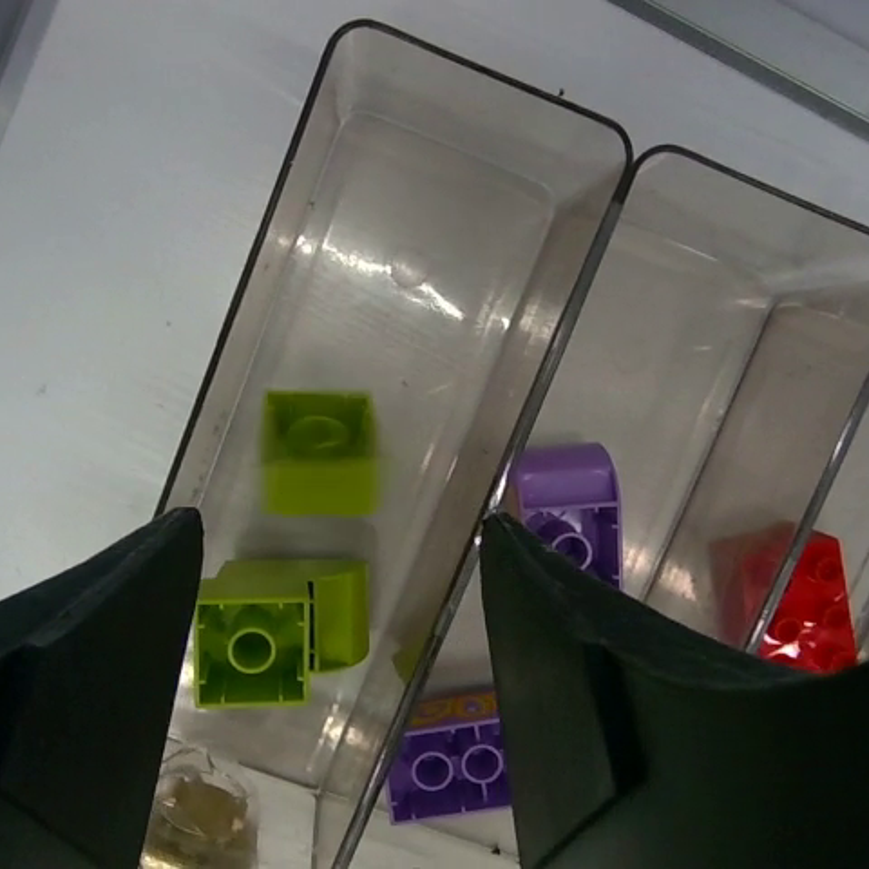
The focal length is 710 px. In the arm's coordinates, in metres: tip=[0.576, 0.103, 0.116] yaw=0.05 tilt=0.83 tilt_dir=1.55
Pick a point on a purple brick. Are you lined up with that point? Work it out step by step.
Purple brick: pixel (563, 484)
Spot straight below the gripper: (328, 485)
Offset right in the image ~ 0.071 m
Offset up in the image ~ 0.001 m
Image right, in the arm's axes = (cos(yaw), sin(yaw)) = (cos(0.05), sin(0.05)) = (0.999, 0.050)
Image up, in the arm's axes = (-sin(yaw), cos(yaw)) = (-0.050, 0.999)
Move = offset right * image right + offset up * image up = 0.071 * (0.999, 0.050) + 0.001 * (-0.050, 0.999) = (0.071, 0.005) m
Goal = tip + move = (0.576, 0.103) + (0.071, 0.005) = (0.647, 0.108) m
Length of the move = sqrt(0.071**2 + 0.005**2) = 0.071 m
Lined up (within 0.02 m)? 0.071 >= 0.02, so no
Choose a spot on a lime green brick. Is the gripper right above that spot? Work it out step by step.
Lime green brick: pixel (319, 439)
Spot straight below the gripper: (328, 485)
Offset right in the image ~ -0.002 m
Offset up in the image ~ 0.014 m
Image right, in the arm's axes = (cos(yaw), sin(yaw)) = (cos(0.05), sin(0.05)) = (0.999, 0.050)
Image up, in the arm's axes = (-sin(yaw), cos(yaw)) = (-0.050, 0.999)
Move = offset right * image right + offset up * image up = -0.002 * (0.999, 0.050) + 0.014 * (-0.050, 0.999) = (-0.003, 0.014) m
Goal = tip + move = (0.576, 0.103) + (-0.003, 0.014) = (0.573, 0.117) m
Length of the move = sqrt((-0.003)**2 + 0.014**2) = 0.014 m
Lined up (within 0.02 m)? 0.014 < 0.02, so yes
